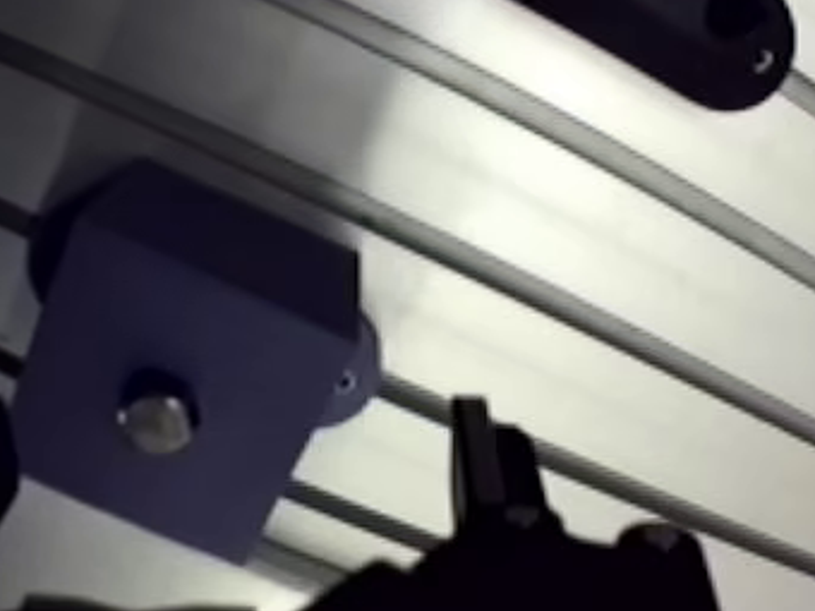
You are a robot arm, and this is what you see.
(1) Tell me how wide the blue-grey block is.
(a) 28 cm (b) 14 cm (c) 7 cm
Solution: c
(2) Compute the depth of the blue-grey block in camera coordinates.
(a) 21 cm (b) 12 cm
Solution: a
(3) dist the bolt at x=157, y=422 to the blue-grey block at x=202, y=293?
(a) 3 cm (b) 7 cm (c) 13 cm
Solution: a
